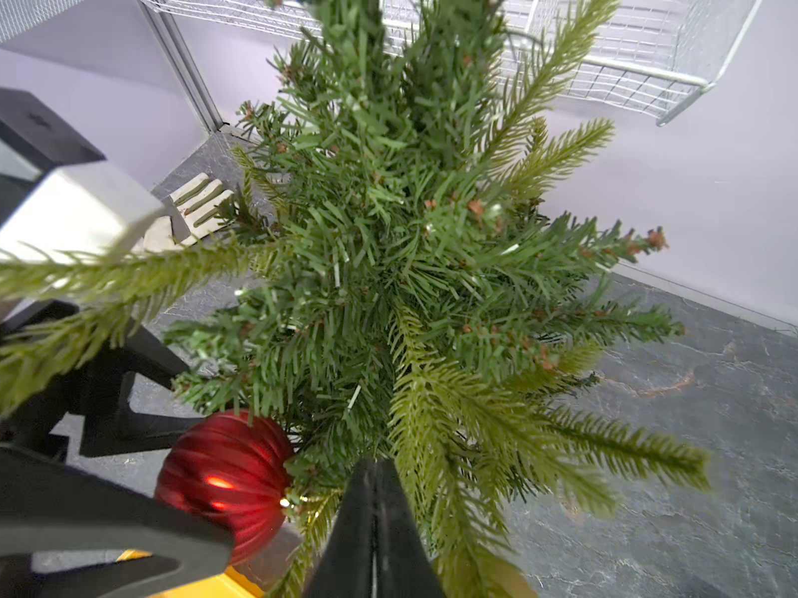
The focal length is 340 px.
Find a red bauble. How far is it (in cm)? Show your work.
Pixel: (223, 478)
Edges: (184, 433), (283, 518)
Size in pixels = √((283 − 184)² + (518 − 433)²) = 130 px
Physical size ≈ 5.2 cm
Depth = focal length × physical size ÷ size in pixels = 340 × 5.2 ÷ 130 = 13.6 cm
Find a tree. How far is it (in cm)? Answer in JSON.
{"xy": [415, 331], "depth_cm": 15.9}
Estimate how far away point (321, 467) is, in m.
0.141
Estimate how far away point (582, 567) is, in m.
0.325
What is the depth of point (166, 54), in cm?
62.9
